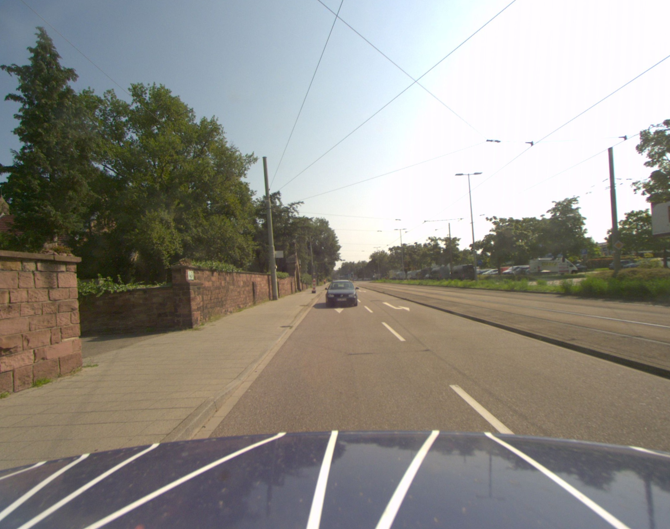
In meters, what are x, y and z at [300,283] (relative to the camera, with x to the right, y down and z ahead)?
(-4.58, 2.59, 38.98)

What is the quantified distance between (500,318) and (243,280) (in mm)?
11989

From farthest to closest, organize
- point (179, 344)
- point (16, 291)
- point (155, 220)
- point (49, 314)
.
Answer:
point (155, 220) > point (179, 344) > point (49, 314) > point (16, 291)

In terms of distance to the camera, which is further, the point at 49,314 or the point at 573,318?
the point at 573,318

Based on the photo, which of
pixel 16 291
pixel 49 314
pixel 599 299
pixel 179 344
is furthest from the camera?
pixel 599 299

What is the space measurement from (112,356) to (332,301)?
10.0 meters

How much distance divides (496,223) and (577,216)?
9.11 m

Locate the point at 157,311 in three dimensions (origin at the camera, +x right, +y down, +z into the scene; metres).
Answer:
(-5.94, 1.58, 9.90)

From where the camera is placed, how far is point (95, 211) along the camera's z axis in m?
24.5

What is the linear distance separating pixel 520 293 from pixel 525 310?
7.90 metres

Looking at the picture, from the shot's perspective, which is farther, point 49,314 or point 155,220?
point 155,220

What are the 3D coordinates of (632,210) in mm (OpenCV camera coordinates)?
(46376, -8261, 46953)

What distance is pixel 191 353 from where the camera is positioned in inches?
271

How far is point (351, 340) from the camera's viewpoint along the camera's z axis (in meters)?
7.75

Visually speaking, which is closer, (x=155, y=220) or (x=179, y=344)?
(x=179, y=344)

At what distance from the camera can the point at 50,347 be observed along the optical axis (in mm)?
4619

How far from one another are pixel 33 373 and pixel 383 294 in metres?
24.0

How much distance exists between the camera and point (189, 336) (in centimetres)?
915

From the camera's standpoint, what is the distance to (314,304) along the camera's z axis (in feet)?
62.3

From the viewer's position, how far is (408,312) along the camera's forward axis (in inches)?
528

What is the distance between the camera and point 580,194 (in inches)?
1416

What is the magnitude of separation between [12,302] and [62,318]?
75 cm

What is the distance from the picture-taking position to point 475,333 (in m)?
8.15
